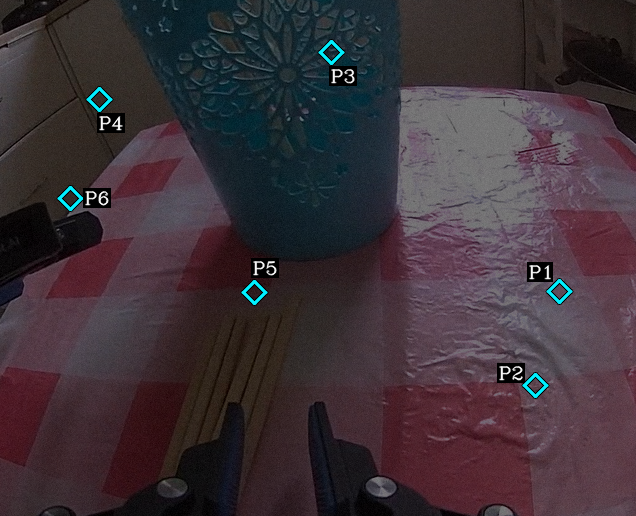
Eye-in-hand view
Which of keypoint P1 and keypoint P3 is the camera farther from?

Keypoint P1 is further away.

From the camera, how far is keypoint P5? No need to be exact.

Its depth is about 7 in.

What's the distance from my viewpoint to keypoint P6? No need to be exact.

46 in, roughly.

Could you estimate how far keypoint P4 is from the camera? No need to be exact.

Around 46 in.

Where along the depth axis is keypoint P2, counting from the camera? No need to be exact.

Roughly 5 in.

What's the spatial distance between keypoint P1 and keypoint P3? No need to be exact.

6 in or so.

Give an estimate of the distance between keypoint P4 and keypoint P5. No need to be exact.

About 55 in.

